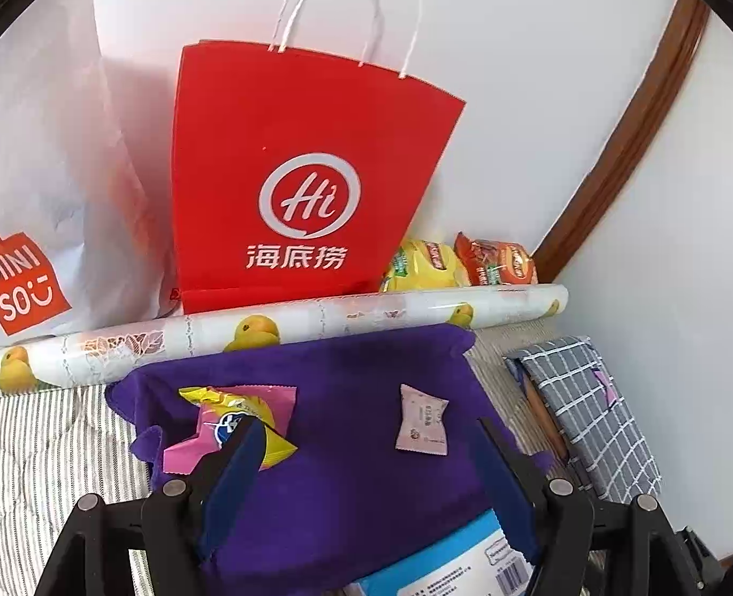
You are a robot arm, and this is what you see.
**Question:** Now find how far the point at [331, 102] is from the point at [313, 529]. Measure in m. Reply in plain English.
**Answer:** Going straight from the point at [313, 529] to the point at [331, 102] covers 0.322 m.

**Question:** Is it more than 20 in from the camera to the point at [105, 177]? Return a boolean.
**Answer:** False

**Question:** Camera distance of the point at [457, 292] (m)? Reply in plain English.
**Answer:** The estimated depth of the point at [457, 292] from the camera is 0.400 m.

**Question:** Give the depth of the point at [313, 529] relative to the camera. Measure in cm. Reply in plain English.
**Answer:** The depth of the point at [313, 529] is 21.0 cm.

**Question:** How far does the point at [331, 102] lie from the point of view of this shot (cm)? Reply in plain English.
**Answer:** In this image, the depth of the point at [331, 102] is roughly 20.6 cm.

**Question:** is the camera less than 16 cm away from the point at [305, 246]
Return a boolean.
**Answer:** False

